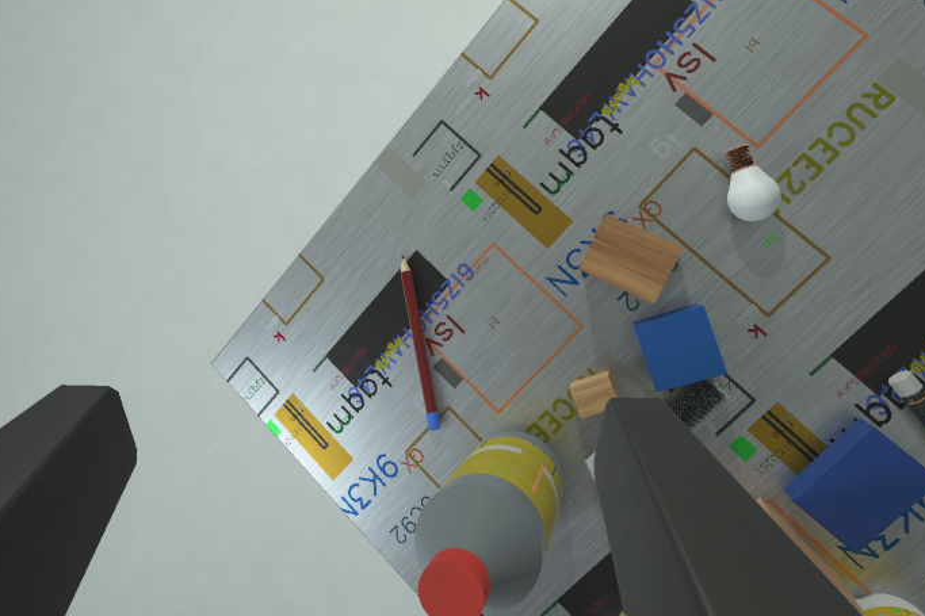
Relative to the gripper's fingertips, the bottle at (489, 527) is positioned 0.035 m right, 0.186 m down and 0.126 m forward.
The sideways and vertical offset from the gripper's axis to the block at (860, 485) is 0.243 m right and 0.206 m down.
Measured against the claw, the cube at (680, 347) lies right.
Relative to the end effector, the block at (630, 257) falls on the right.
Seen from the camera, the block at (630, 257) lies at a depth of 0.361 m.
